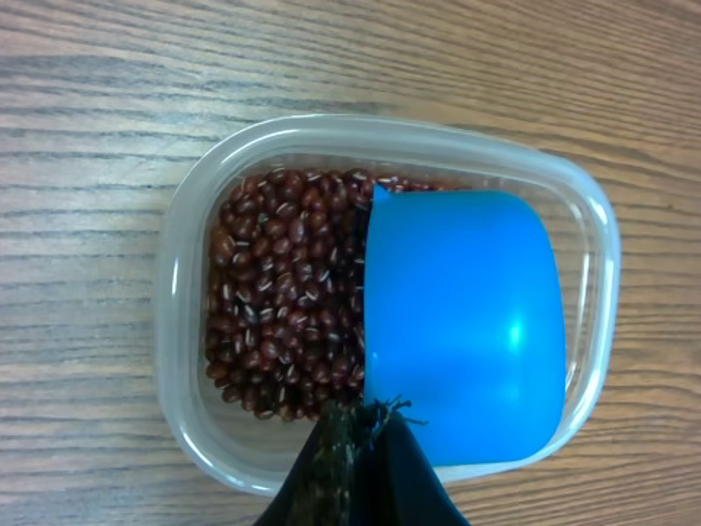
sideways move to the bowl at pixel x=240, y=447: left 40 millimetres
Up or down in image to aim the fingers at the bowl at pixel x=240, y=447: down
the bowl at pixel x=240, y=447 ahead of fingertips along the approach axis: 34 millimetres
